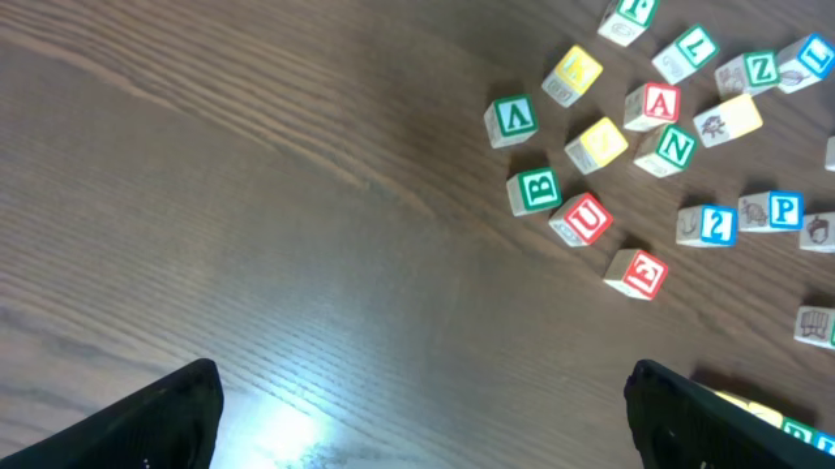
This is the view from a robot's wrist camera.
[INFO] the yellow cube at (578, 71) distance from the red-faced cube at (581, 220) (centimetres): 11.9
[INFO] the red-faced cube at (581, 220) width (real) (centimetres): 4.0
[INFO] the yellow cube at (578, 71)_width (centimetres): 3.0
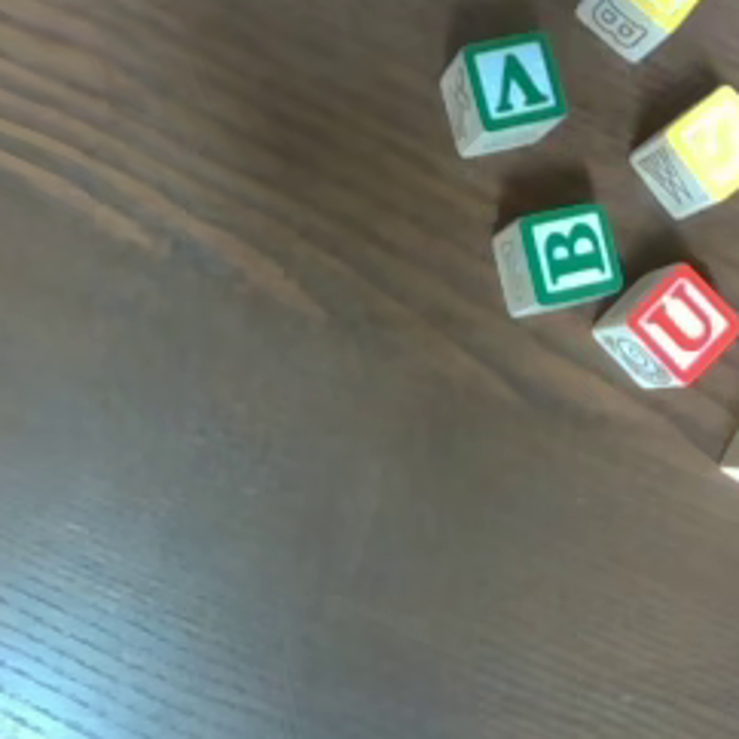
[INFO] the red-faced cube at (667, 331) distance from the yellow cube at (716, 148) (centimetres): 6.4
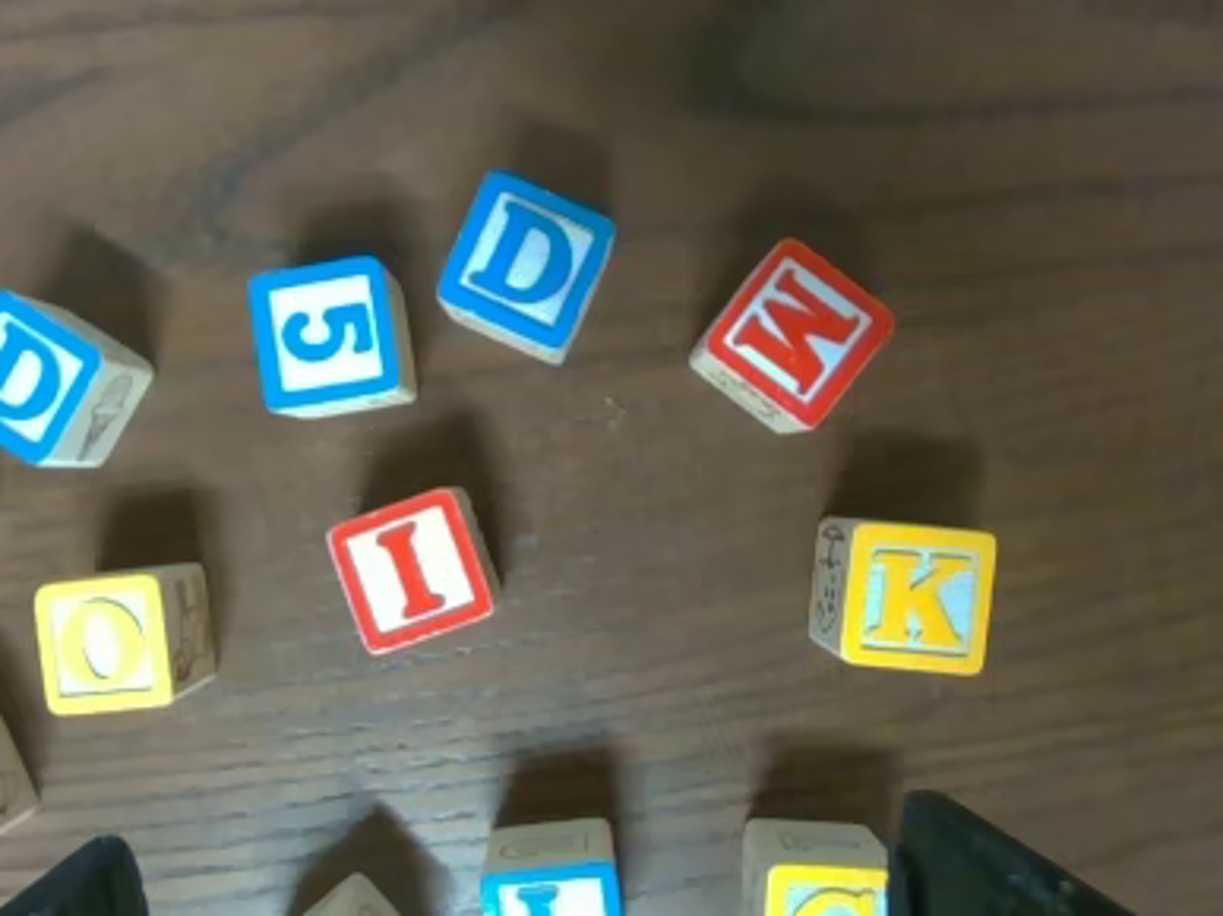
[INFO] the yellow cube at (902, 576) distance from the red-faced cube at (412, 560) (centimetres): 10.4
